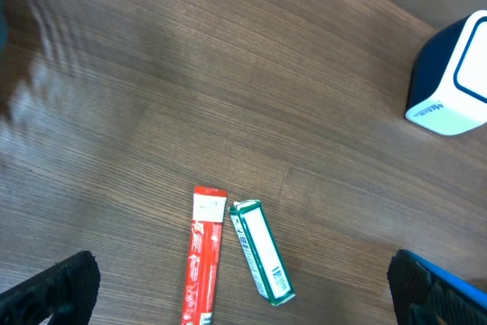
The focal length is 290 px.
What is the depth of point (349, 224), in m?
0.337
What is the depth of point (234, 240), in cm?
29.7
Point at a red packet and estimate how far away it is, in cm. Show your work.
Position in the image: (210, 199)
Edge pixels: (188, 255), (218, 258)
Size in pixels = sqrt((218 - 188)**2 + (258 - 255)**2) = 30 px
Real size ~ 2.8 cm
Distance = focal length * real size / size in pixels = 290 * 2.8 / 30 = 27.1 cm
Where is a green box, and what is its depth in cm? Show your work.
Position in the image: (269, 273)
Edge pixels: (242, 202), (281, 303)
Size in pixels = sqrt((281 - 242)**2 + (303 - 202)**2) = 108 px
Real size ~ 9.9 cm
Distance = focal length * real size / size in pixels = 290 * 9.9 / 108 = 26.6 cm
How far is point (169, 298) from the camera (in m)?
0.272
